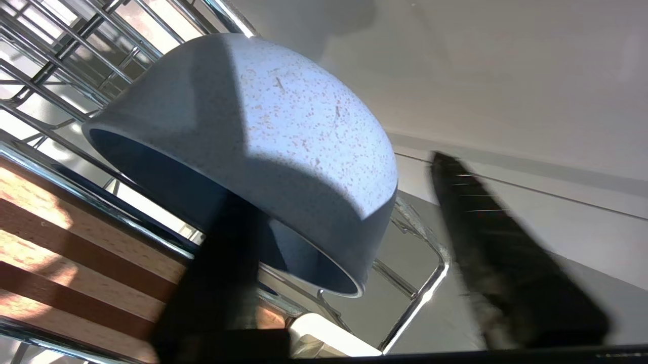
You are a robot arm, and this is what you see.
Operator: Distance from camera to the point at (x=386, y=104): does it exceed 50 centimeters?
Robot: No.
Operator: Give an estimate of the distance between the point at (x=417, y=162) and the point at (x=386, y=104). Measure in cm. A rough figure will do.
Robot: 10 centimeters.
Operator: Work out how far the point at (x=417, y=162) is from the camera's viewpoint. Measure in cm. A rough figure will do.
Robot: 39 centimeters.
